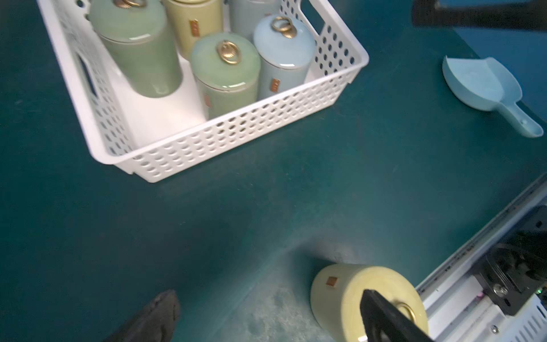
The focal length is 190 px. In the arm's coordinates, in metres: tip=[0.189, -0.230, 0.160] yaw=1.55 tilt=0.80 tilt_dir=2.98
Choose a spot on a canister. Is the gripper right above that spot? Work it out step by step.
Canister: pixel (349, 295)
Spot straight below the gripper: (252, 270)
Error right in the image ≈ 0.078 m
Error up in the image ≈ -0.013 m
Image right, in the arm's axes = (cos(yaw), sin(yaw)) = (cos(1.55), sin(1.55)) = (0.021, 1.000)
Image up, in the arm's axes = (-sin(yaw), cos(yaw)) = (-1.000, 0.021)
Move = error right × image right + error up × image up = 0.078 × (0.021, 1.000) + (-0.013) × (-1.000, 0.021) = (0.015, 0.078) m
Goal = tip + move = (0.189, -0.230) + (0.015, 0.078) = (0.204, -0.152) m
Length of the move = √(0.015² + 0.078²) = 0.079 m
Lined up (within 0.02 m)? 0.079 ≥ 0.02, so no
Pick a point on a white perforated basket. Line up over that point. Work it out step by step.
White perforated basket: pixel (237, 133)
Spot straight below the gripper: (252, 270)
Error right in the image ≈ -0.026 m
Error up in the image ≈ 0.155 m
Image right, in the arm's axes = (cos(yaw), sin(yaw)) = (cos(1.55), sin(1.55)) = (0.021, 1.000)
Image up, in the arm's axes = (-sin(yaw), cos(yaw)) = (-1.000, 0.021)
Move = error right × image right + error up × image up = -0.026 × (0.021, 1.000) + 0.155 × (-1.000, 0.021) = (-0.156, -0.023) m
Goal = tip + move = (0.189, -0.230) + (-0.156, -0.023) = (0.033, -0.253) m
Length of the move = √((-0.156)² + (-0.023)²) = 0.158 m
Lined up before moving (within 0.02 m)? 0.158 ≥ 0.02, so no
